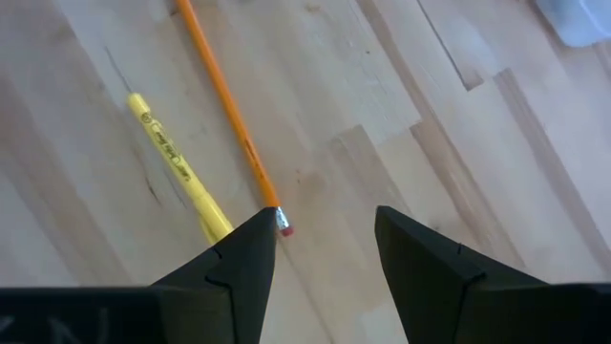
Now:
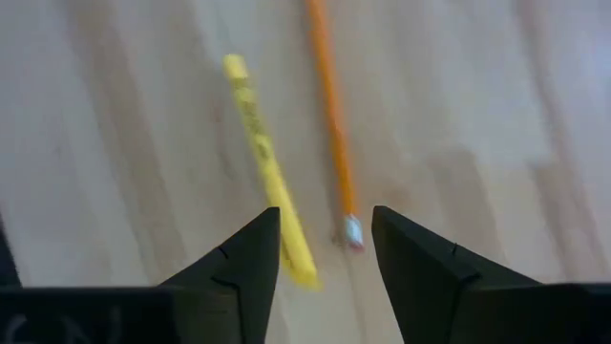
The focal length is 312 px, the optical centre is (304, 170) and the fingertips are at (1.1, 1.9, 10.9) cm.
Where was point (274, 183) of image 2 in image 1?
[201, 198]
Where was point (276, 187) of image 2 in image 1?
[204, 201]
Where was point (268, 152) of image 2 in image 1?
[189, 172]
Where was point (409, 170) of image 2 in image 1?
[315, 157]
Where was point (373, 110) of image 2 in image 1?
[273, 115]
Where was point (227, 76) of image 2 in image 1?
[133, 113]
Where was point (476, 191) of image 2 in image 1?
[373, 160]
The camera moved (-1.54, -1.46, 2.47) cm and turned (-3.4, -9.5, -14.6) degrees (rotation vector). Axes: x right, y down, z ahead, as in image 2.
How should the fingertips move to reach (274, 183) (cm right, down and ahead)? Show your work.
Same point in image 1: (201, 198)
Lens distortion: small
Without the rotation = (201, 198) rotated by (3.4, 9.5, 14.6) degrees = (254, 159)
Shift in y = 159 - 183 = -24 px
Pixels from centre = 159 - 170 = -11 px
Depth = (focal length · move down - pixels from centre · move ahead) / shift = (312 · (-1.46) - (-11) · 2.47) / (-24) = (-455.52 - (-27.17)) / (-24) = -428.35 / (-24) = 17.8 cm
Right of the camera = (x - centre x) · depth / focal length = (274 - 304) · 17.8 / 312 = -1.7 cm
Down from the camera = (y - centre y) · depth / focal length = (183 - 170) · 17.8 / 312 = 0.7 cm
Offset = (right, down, depth) - fingertips = (-1.7, 0.7, 17.8) - (1.1, 1.9, 10.9) = (-2.8, -1.2, 6.9) cm
Between the fingers? no
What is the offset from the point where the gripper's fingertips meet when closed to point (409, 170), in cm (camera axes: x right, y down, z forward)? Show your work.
Same point in image 1: (315, 157)
Lens distortion: small
Without the rotation = (315, 157) rotated by (3.4, 9.5, 14.6) degrees = (373, 148)
Shift in x = 373 - 409 = -36 px
Pixels from centre = 373 - 304 = 69 px
Depth = (focal length · move right - pixels from centre · move ahead) / shift = (312 · (-1.54) - 69 · 2.47) / (-36) = (-480.48 - 170.43) / (-36) = -650.91 / (-36) = 18.1 cm
Right of the camera = (x - centre x) · depth / focal length = (409 - 304) · 18.1 / 312 = 6.1 cm
Down from the camera = (y - centre y) · depth / focal length = (170 - 170) · 18.1 / 312 = 0.0 cm
Offset = (right, down, depth) - fingertips = (6.1, 0.0, 18.1) - (1.1, 1.9, 10.9) = (5.0, -1.9, 7.2) cm
Between the fingers? no
